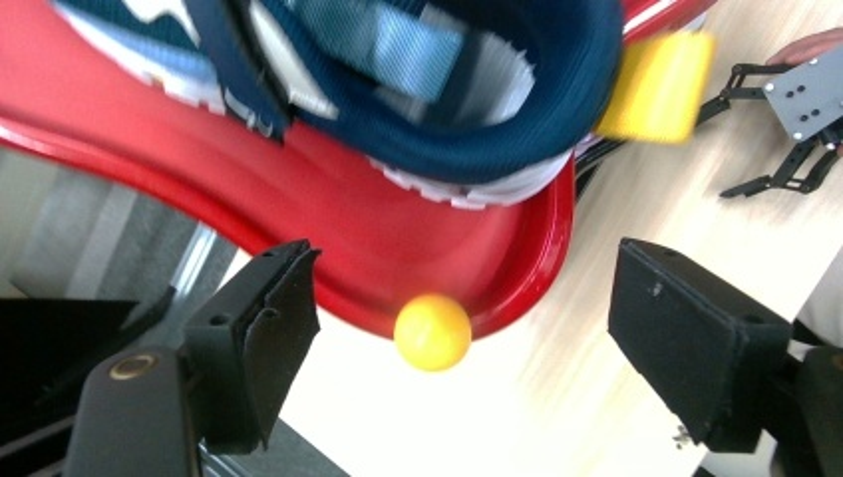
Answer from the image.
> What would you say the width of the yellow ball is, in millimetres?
31mm
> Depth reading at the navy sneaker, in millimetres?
136mm
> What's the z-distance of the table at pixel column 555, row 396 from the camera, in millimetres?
482mm
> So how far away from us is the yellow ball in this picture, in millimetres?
168mm
